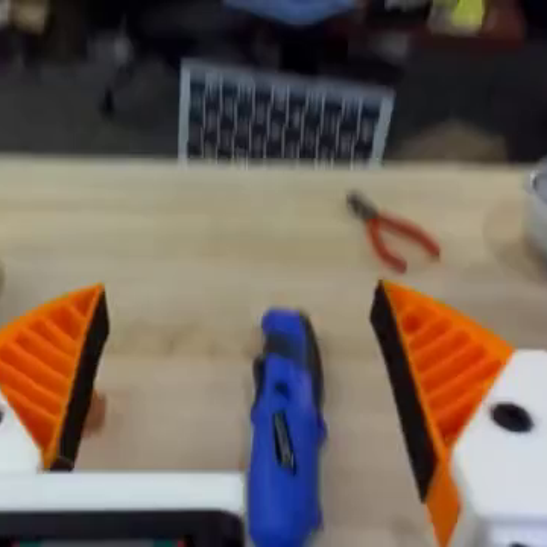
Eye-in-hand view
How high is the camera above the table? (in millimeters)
It's 396 mm up.
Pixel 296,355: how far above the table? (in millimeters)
Its height is 37 mm.
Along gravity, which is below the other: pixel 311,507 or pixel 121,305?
It's pixel 121,305.
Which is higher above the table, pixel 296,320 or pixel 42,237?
Pixel 296,320 is higher.
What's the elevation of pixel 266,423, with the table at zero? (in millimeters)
Its height is 38 mm.
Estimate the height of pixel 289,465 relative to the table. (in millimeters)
It's 42 mm up.
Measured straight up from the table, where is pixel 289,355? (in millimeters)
Its height is 37 mm.
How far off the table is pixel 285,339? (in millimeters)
It's 35 mm up.
